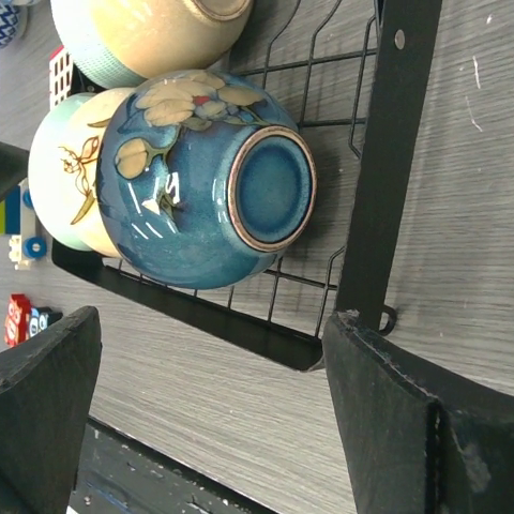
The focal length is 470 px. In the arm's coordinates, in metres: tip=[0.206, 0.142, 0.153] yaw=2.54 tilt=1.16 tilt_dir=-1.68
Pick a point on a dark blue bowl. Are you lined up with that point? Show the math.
Dark blue bowl: pixel (208, 181)
Where the gripper would land if it went straight down: (411, 308)
Gap right in the picture ≈ -0.040 m
Gap up in the picture ≈ 0.057 m
Picture right, in the arm's axes = (cos(yaw), sin(yaw)) = (cos(2.54), sin(2.54)) = (-0.824, 0.566)
Picture up, in the arm's axes = (-sin(yaw), cos(yaw)) = (-0.566, -0.824)
Move = gap right · picture right + gap up · picture up = -0.040 · (-0.824, 0.566) + 0.057 · (-0.566, -0.824) = (0.001, -0.070) m
New position = tip + move = (0.206, 0.142) + (0.001, -0.070) = (0.207, 0.072) m
Distance to move = √(0.001² + (-0.070)²) = 0.070 m
Lined up (within 0.02 m)? 0.070 ≥ 0.02, so no
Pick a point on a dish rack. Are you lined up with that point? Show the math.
Dish rack: pixel (253, 323)
Where the gripper would land if it went straight down: (411, 308)
Gap right in the picture ≈ -0.107 m
Gap up in the picture ≈ -0.013 m
Picture right, in the arm's axes = (cos(yaw), sin(yaw)) = (cos(2.54), sin(2.54)) = (-0.824, 0.566)
Picture up, in the arm's axes = (-sin(yaw), cos(yaw)) = (-0.566, -0.824)
Move = gap right · picture right + gap up · picture up = -0.107 · (-0.824, 0.566) + (-0.013) · (-0.566, -0.824) = (0.096, -0.050) m
New position = tip + move = (0.206, 0.142) + (0.096, -0.050) = (0.302, 0.092) m
Distance to move = √(0.096² + (-0.050)²) = 0.108 m
Lined up (within 0.02 m)? 0.108 ≥ 0.02, so no
